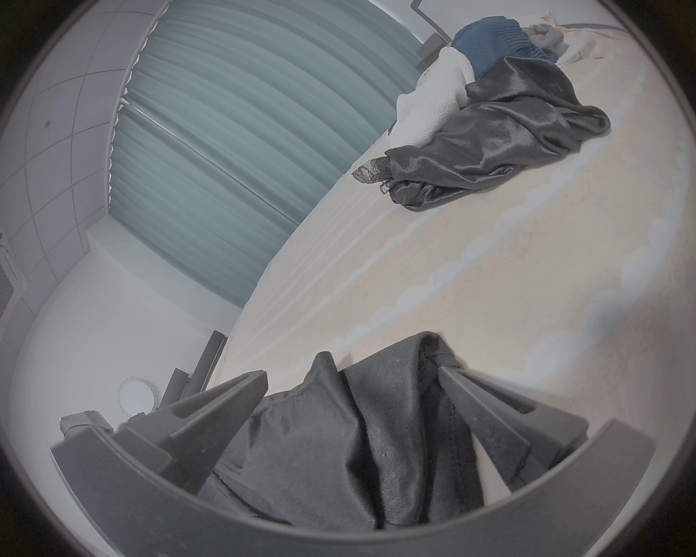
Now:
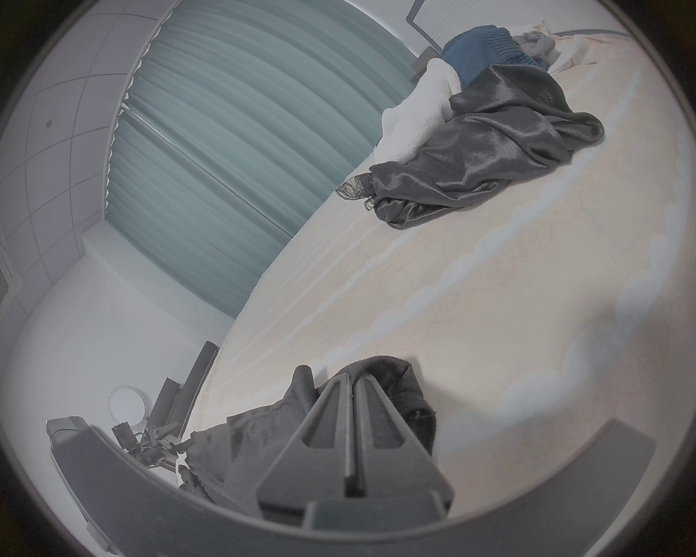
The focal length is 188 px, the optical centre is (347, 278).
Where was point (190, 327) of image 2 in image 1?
[197, 318]
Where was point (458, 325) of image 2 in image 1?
[482, 295]
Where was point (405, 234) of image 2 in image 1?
[423, 215]
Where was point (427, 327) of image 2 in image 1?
[452, 299]
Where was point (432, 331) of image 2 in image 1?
[457, 303]
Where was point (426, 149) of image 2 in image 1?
[442, 134]
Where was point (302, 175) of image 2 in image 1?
[308, 163]
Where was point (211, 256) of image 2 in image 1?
[217, 246]
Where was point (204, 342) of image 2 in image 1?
[212, 332]
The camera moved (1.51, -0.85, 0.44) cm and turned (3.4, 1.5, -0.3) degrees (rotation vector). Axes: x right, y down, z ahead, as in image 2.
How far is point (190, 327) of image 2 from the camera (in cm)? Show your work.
Match in image 1: (197, 318)
Lens distortion: too large to triangulate
Depth by eye: about 186.0 cm
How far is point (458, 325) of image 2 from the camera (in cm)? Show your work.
Match in image 1: (482, 295)
Lens distortion: too large to triangulate
Depth by eye: about 8.6 cm
